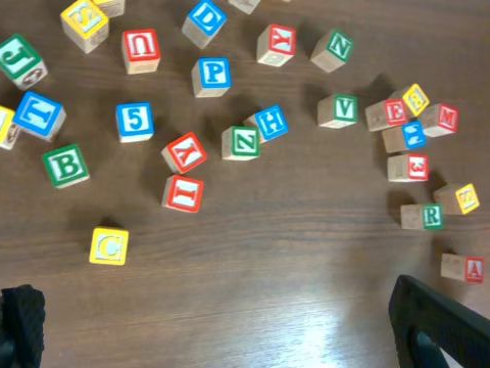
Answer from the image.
In the image, to move the yellow block @ (109, 238) to the green block @ (64, 162), is the direction down or up?

up

Gripper needs clearance from the yellow block @ (109, 238). Right or left?

right

Does the gripper lie to the left of the green block @ (64, 162)?

No

